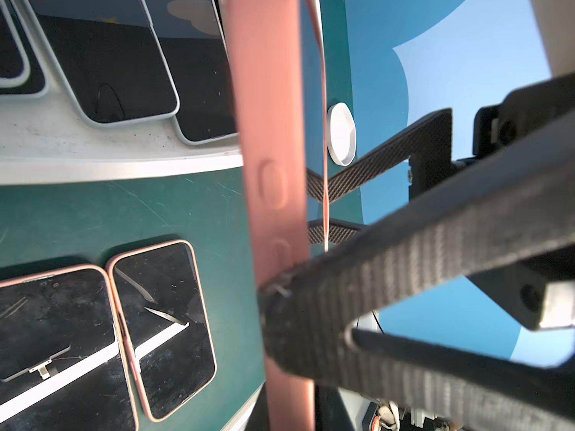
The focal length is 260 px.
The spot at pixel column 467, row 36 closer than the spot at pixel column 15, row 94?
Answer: No.
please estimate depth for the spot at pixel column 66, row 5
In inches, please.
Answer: 6.8 in.
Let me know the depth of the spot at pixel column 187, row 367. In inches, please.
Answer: 10.2 in.
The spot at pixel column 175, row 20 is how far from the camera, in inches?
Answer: 9.0 in.
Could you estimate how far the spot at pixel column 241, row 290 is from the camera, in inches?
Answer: 12.6 in.
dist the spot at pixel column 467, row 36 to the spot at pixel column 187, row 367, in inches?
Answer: 25.7 in.
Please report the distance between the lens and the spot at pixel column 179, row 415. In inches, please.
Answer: 10.1 in.
